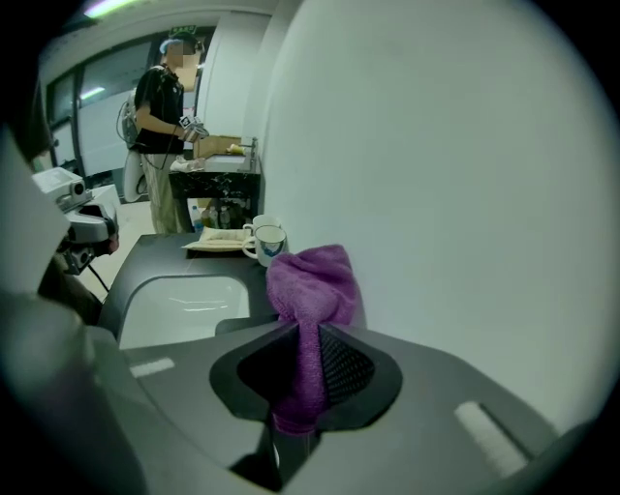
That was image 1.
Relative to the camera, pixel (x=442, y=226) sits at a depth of 0.06m.
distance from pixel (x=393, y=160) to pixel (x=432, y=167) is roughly 0.03m
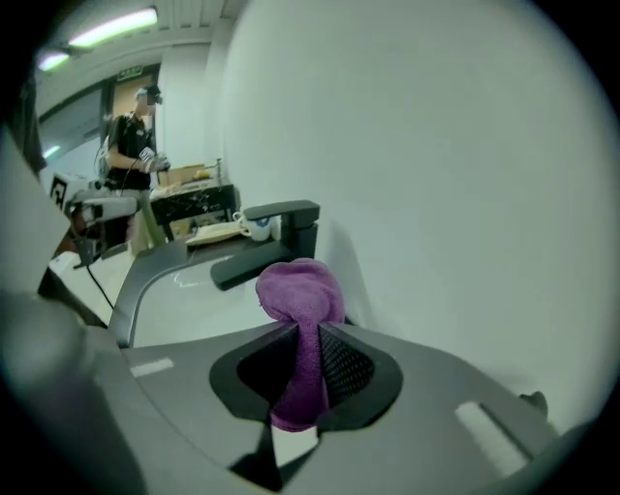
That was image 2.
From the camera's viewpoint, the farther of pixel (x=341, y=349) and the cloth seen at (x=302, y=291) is the cloth seen at (x=302, y=291).
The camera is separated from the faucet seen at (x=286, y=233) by 0.20m.
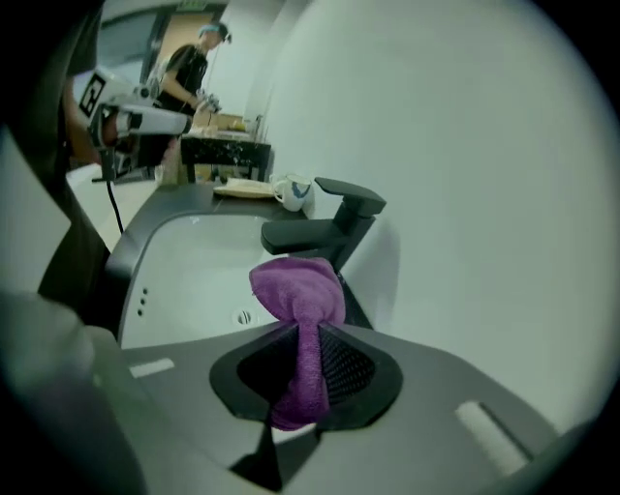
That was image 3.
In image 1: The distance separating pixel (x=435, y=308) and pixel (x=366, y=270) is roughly 0.06m.
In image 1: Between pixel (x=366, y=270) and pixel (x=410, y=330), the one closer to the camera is pixel (x=410, y=330).
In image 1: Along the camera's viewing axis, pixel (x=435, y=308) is 0.07m out.
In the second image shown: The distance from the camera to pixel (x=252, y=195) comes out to 0.57m.
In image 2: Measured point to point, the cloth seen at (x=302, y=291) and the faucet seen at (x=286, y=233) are 0.11m apart.
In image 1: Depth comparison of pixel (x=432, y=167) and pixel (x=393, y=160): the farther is pixel (x=393, y=160).
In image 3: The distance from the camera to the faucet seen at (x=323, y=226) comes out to 0.19m.
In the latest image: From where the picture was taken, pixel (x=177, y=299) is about 0.27m away.
